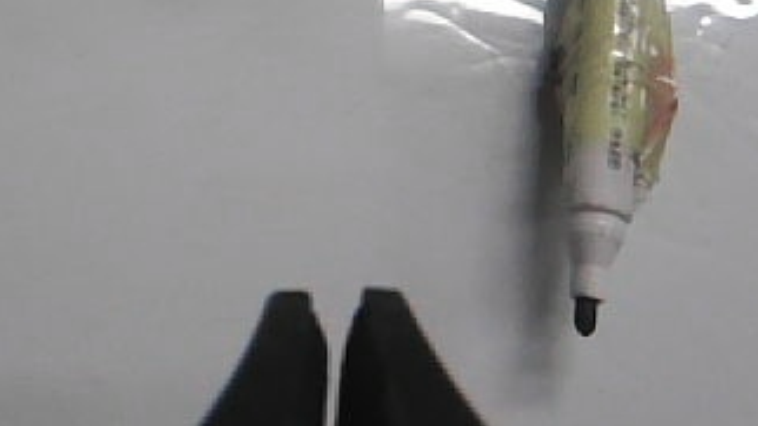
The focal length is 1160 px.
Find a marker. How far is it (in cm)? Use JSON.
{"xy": [613, 50], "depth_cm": 26.0}
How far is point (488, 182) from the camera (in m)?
0.275
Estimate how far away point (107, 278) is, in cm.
26.0
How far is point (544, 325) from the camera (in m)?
0.263
